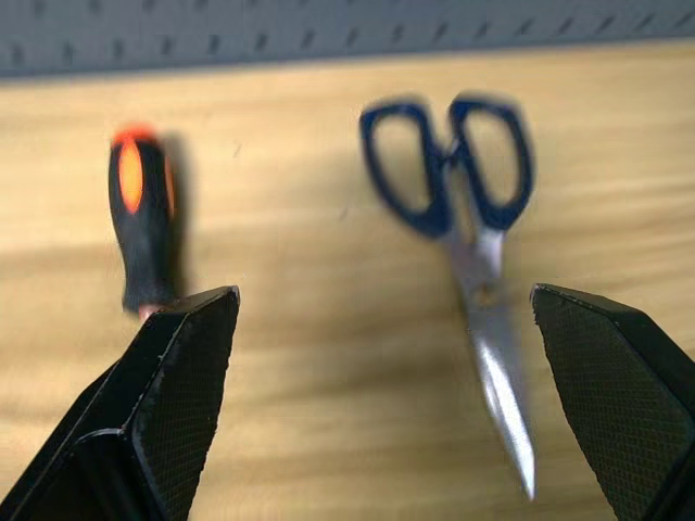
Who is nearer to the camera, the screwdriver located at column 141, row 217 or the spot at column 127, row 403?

The spot at column 127, row 403 is the nearer one.

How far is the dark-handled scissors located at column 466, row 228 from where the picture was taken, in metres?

About 0.207m.

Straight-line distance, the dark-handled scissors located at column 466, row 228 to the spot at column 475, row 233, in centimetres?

Just about 0.5cm.

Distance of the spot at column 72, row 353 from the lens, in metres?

It's about 0.173m away.

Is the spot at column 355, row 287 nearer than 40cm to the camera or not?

Yes

